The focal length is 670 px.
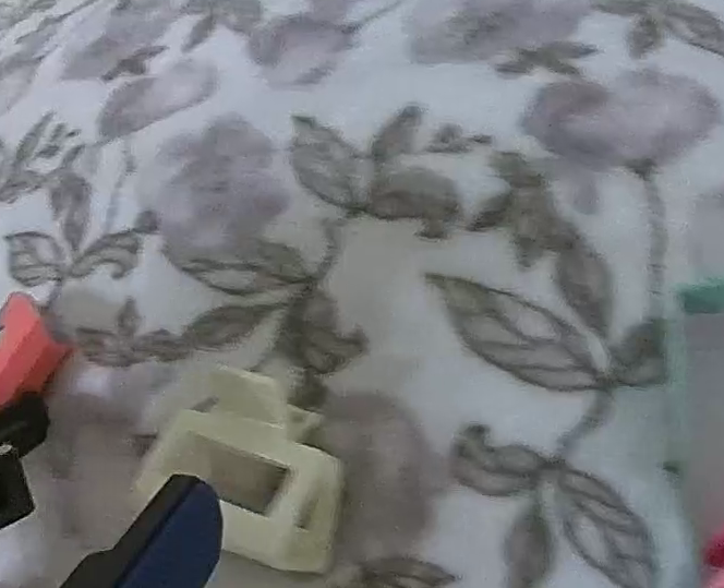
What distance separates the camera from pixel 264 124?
268 millimetres

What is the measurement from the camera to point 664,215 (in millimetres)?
197

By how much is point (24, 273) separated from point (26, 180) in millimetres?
59

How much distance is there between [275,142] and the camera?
261mm

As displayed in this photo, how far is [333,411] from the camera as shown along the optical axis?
20.2 centimetres

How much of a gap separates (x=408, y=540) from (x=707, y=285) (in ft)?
0.345

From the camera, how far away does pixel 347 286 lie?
22.0 cm

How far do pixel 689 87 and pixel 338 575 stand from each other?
204 mm

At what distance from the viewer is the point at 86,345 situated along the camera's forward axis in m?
0.244

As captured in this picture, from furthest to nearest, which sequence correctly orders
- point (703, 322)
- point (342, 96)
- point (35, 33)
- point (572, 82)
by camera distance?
point (35, 33), point (342, 96), point (572, 82), point (703, 322)

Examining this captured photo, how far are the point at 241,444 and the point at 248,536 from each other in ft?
0.086

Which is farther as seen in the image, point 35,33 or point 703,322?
point 35,33

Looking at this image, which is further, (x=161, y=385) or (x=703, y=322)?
(x=161, y=385)

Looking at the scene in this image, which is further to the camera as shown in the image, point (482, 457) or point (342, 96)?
point (342, 96)

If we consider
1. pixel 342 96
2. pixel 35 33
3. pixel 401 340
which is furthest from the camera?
pixel 35 33

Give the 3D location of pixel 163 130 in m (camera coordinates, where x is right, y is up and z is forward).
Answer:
(-0.091, 0.072, 0.287)

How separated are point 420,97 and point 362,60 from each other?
1.46 inches

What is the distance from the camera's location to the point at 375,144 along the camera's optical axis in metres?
0.245

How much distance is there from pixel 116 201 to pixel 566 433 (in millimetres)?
206

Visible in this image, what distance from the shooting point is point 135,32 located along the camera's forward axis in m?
0.339

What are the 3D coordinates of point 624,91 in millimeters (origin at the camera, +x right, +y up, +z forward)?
(94, 75, 223)

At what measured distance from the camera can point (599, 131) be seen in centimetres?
21.8

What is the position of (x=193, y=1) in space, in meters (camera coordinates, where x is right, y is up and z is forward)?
(-0.097, 0.156, 0.334)
